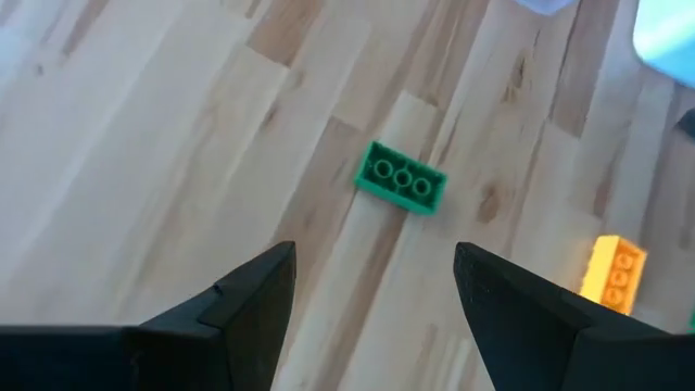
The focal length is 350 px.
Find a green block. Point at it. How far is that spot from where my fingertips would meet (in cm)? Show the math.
Where the fingertips would meet: pixel (382, 260), depth ~ 11.0 cm
Green block: pixel (394, 177), depth ~ 25.8 cm
Ahead = object depth - fingertip depth = 25.8 - 11.0 = 14.8 cm
Right of the fingertips ~ 2.3 cm
Down from the fingertips ~ -3.5 cm
Total distance = sqrt(ahead**2 + right**2 + down**2) = sqrt(14.8**2 + 2.3**2 + (-3.5)**2) = 15.4 cm
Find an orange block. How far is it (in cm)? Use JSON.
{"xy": [616, 264], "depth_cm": 29.1}
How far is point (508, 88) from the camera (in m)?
0.32
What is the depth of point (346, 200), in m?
0.27
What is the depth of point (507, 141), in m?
0.31
